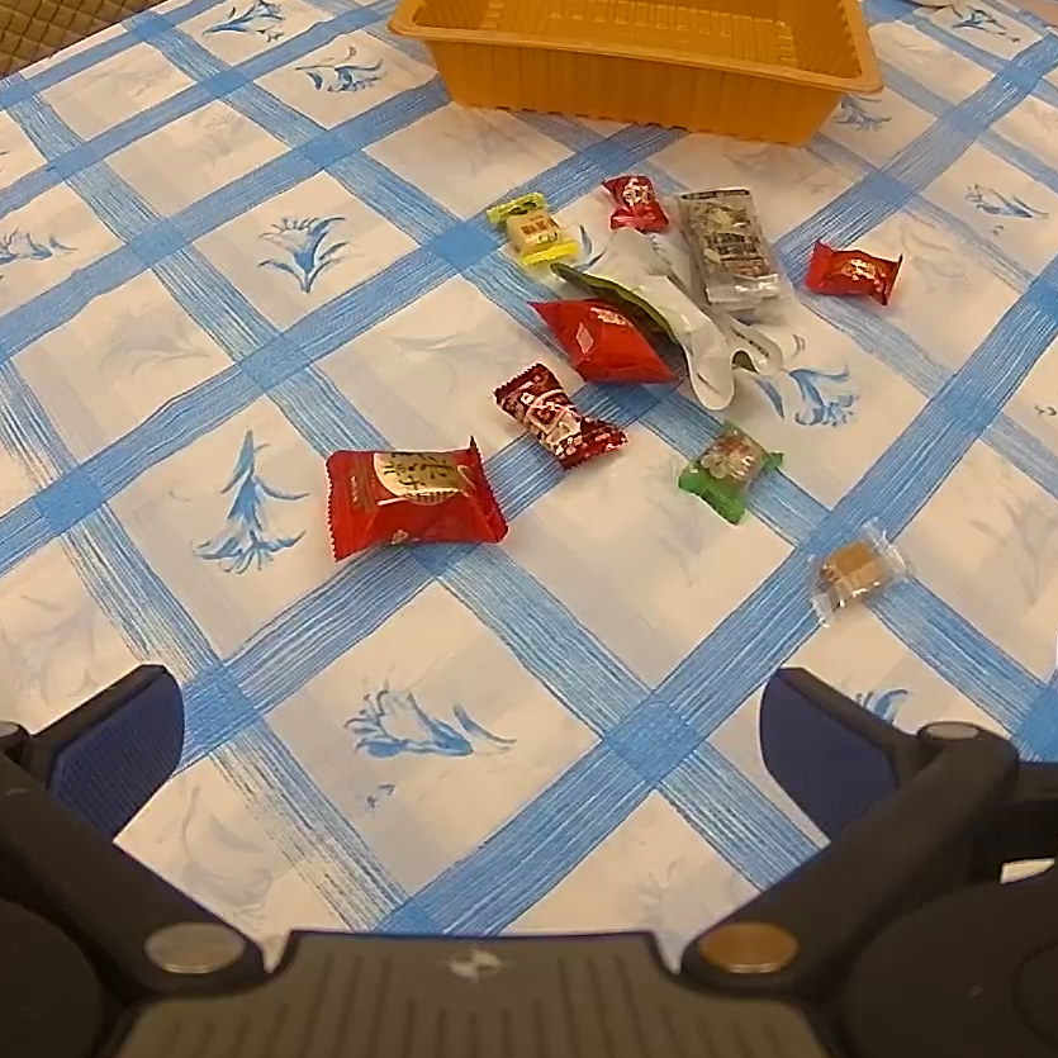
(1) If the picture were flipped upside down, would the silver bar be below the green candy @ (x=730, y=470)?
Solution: Yes.
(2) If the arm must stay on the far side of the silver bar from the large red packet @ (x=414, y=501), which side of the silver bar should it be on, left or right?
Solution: Right.
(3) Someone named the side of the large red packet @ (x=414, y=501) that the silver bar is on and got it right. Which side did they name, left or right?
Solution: Right.
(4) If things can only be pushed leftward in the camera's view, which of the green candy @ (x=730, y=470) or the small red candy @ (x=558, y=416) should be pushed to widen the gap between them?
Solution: The small red candy.
